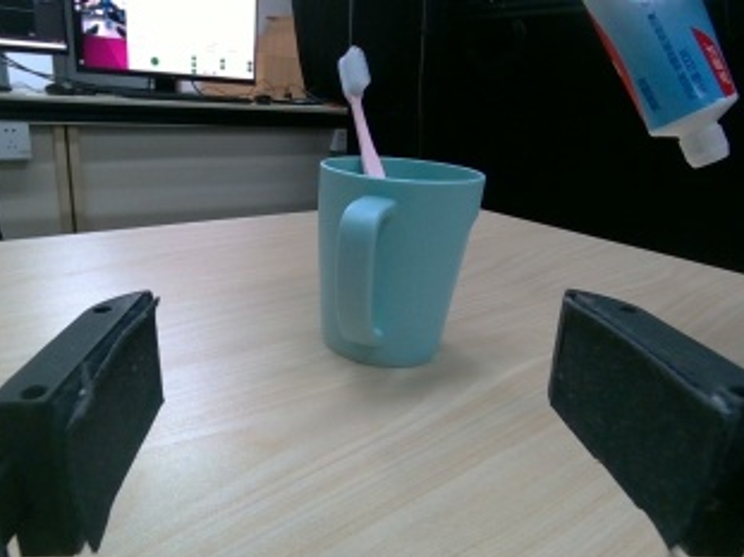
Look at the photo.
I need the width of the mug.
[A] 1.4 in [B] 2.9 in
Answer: [B] 2.9 in
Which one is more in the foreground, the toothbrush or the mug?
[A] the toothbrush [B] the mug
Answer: [B] the mug
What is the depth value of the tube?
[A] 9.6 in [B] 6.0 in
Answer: [A] 9.6 in
